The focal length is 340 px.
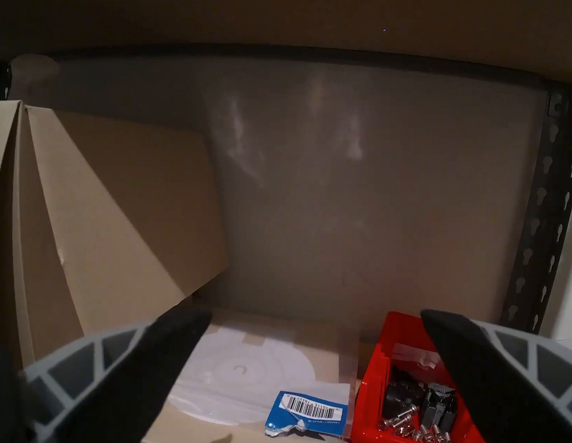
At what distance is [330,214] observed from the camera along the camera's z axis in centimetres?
45.0

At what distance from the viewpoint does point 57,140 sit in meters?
0.226

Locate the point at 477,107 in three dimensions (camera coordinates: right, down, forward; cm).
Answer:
(22.8, -13.9, 37.4)

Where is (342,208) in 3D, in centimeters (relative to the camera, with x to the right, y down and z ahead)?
(7.5, -1.8, 44.4)

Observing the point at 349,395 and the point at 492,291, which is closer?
the point at 349,395

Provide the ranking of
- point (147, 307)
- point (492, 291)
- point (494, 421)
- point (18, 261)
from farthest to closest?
1. point (492, 291)
2. point (147, 307)
3. point (18, 261)
4. point (494, 421)

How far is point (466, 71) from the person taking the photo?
36.6 centimetres

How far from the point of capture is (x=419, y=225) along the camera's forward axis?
16.52 inches

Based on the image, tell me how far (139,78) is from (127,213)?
30.3 cm

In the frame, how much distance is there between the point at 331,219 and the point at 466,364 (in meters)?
0.370

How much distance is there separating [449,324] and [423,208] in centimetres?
35.1

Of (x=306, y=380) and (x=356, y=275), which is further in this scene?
(x=356, y=275)

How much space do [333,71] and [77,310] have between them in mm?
374

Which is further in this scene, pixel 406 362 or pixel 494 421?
pixel 406 362

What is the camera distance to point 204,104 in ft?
1.549

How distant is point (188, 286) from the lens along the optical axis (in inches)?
13.76

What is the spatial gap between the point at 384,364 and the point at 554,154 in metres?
0.316

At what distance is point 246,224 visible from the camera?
0.486m

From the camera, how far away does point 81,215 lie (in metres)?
0.237

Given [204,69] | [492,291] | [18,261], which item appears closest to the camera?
[18,261]

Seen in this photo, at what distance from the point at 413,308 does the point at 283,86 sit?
345 millimetres

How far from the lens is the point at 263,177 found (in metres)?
0.467

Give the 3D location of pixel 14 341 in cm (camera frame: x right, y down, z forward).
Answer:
(-21.4, 9.2, 23.8)
